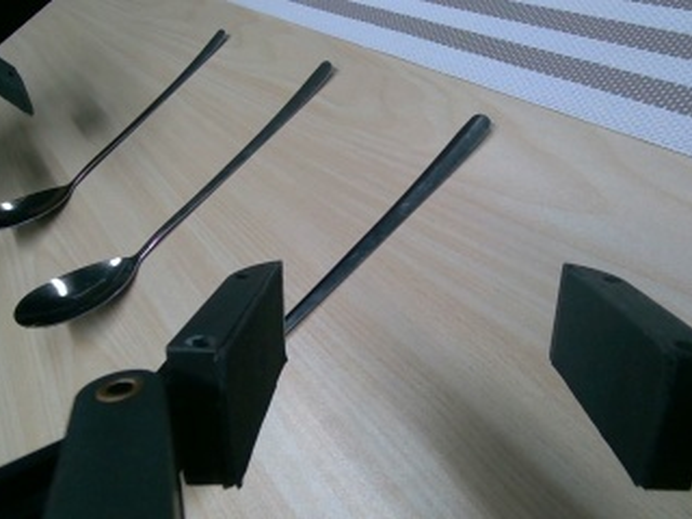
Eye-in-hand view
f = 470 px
1. Need depth of pixel (502, 202) from the camera.
15.9 centimetres
2. Need depth of pixel (641, 254) from the camera.
13.1 centimetres
3. Need depth of pixel (318, 420) from the camera.
14.9 centimetres
4. Need depth of pixel (308, 468) from the camera.
14.3 centimetres
